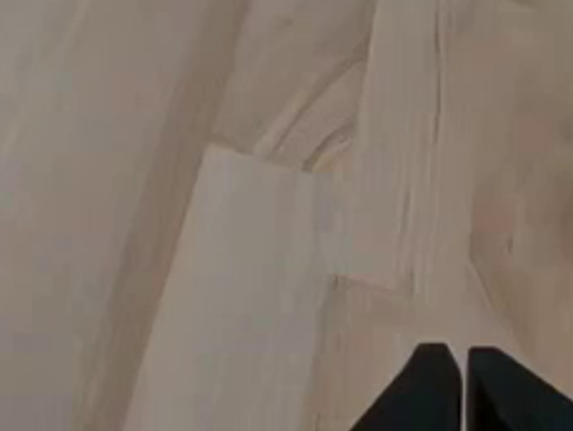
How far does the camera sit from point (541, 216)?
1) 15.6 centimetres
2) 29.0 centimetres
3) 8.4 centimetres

2

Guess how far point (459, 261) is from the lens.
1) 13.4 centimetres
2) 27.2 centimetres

2

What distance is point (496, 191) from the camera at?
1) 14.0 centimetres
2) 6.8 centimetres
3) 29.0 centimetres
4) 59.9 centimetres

3

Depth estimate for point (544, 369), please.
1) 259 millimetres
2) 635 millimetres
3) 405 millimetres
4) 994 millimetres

1

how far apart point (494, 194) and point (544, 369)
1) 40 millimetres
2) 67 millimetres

2

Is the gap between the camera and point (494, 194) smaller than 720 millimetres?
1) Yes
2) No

1

